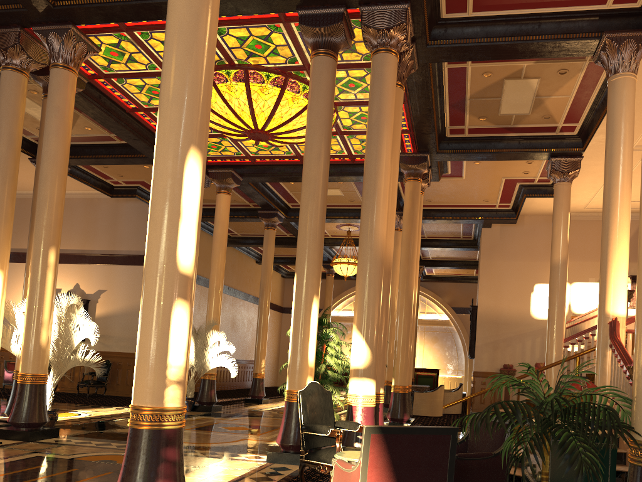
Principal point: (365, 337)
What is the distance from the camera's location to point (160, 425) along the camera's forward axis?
3.59m

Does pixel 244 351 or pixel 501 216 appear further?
pixel 244 351

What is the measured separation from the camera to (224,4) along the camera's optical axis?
715cm

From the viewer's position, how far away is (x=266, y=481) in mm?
5758

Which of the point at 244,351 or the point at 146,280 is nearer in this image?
the point at 146,280

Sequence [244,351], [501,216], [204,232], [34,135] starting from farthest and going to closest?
[244,351]
[204,232]
[501,216]
[34,135]

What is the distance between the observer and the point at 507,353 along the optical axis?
16990 millimetres

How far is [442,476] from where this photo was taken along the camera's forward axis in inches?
135

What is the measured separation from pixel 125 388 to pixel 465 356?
1691 centimetres

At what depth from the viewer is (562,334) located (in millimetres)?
11391

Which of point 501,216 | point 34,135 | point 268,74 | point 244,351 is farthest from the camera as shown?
point 244,351

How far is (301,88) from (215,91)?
4.90ft

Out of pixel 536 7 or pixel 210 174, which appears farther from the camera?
pixel 210 174

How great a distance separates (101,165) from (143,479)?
43.9 feet

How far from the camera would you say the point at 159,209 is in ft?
12.0

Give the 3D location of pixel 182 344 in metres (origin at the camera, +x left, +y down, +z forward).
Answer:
(1.23, 0.05, 3.70)

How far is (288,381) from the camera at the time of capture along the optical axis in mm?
7025

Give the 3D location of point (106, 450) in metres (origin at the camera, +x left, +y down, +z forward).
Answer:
(3.32, 1.46, 7.07)

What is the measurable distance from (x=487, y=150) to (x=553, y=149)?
134 cm

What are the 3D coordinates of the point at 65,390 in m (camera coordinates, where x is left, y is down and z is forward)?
(9.20, 1.62, 16.85)

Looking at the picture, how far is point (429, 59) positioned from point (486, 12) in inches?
39.9

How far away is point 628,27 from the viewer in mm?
7342

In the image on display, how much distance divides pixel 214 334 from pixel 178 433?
941 centimetres
